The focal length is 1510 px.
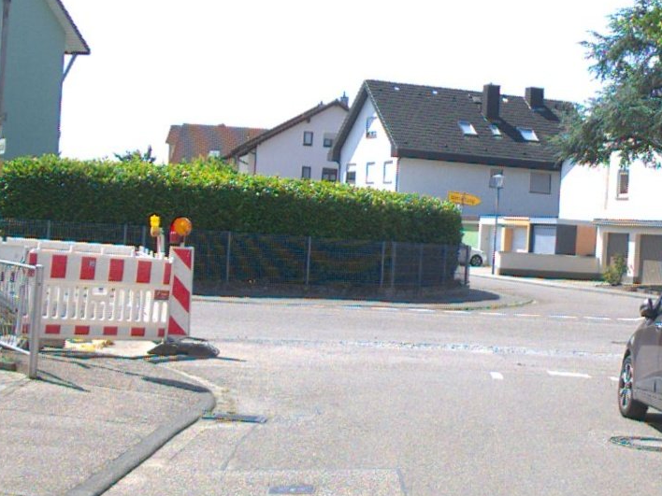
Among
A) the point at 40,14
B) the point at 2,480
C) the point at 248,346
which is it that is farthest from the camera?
the point at 40,14

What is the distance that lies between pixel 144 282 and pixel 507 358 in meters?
4.93

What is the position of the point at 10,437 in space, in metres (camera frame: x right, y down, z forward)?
(-2.18, 1.24, 10.56)

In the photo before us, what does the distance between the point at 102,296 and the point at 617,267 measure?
40.0 metres

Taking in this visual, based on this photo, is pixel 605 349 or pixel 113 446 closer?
pixel 113 446

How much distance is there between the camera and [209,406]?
13.7 meters

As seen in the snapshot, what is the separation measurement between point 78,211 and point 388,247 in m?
8.18

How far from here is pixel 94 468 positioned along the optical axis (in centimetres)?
968

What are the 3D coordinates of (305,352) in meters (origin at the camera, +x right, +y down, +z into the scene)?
(-0.32, 1.25, 19.02)

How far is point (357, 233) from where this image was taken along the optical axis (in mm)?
35771

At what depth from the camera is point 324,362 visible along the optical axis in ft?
59.3

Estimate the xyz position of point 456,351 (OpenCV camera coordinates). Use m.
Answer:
(1.68, 1.33, 20.16)

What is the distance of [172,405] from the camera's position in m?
13.4

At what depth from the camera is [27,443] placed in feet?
34.1

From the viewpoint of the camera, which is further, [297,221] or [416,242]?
[416,242]

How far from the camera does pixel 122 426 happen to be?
1158 cm

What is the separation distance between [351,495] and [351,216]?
1048 inches

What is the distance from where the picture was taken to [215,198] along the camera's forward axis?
33350 millimetres

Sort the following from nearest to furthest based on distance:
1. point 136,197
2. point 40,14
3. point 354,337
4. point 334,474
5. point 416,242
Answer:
point 334,474 → point 354,337 → point 136,197 → point 416,242 → point 40,14

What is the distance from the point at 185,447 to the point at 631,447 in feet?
11.4

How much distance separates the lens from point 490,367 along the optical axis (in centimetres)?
1829

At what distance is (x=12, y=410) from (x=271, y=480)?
301 cm

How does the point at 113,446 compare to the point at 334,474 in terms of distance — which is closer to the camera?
the point at 334,474
